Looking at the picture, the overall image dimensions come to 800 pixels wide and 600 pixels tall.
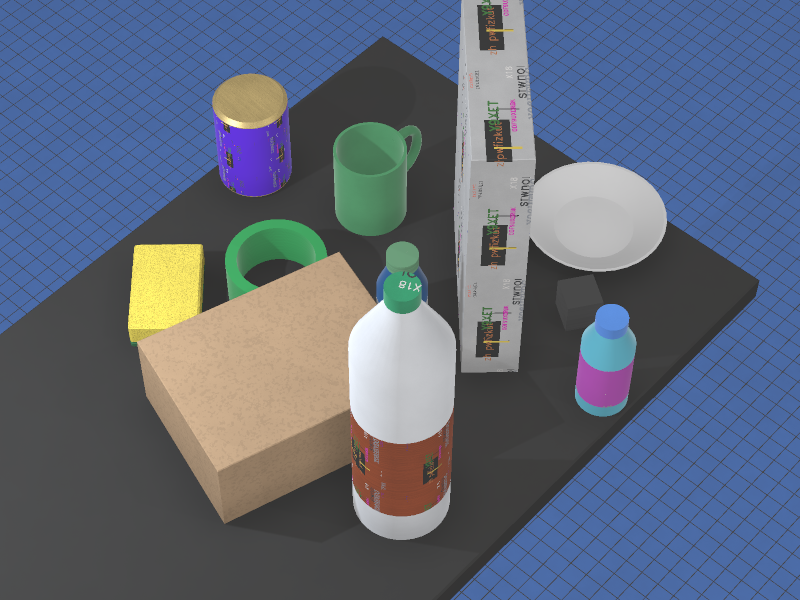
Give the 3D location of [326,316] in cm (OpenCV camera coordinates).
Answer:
(-6.7, 1.5, 181.0)

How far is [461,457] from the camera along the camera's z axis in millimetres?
1821

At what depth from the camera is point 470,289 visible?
1.777 meters

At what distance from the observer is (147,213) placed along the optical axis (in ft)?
10.568

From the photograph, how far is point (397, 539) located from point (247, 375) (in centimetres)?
19.8

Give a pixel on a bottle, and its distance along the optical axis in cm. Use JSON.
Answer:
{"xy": [401, 412], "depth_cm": 160.8}

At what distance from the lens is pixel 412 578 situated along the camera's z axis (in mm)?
1744

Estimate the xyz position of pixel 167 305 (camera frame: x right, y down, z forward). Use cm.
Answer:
(-22.2, 0.5, 188.9)

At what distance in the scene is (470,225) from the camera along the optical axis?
5.597 ft

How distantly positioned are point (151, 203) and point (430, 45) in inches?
23.01

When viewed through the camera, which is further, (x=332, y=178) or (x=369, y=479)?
(x=332, y=178)

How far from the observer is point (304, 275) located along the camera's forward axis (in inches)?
72.41

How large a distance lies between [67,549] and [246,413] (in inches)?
7.95

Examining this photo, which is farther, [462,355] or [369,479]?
[462,355]

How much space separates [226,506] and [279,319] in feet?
0.586

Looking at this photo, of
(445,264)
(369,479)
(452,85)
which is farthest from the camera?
(452,85)

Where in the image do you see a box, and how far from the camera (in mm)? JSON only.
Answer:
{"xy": [492, 183], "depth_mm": 1663}

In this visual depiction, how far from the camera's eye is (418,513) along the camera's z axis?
1737 millimetres

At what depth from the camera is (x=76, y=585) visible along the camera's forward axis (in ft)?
5.704
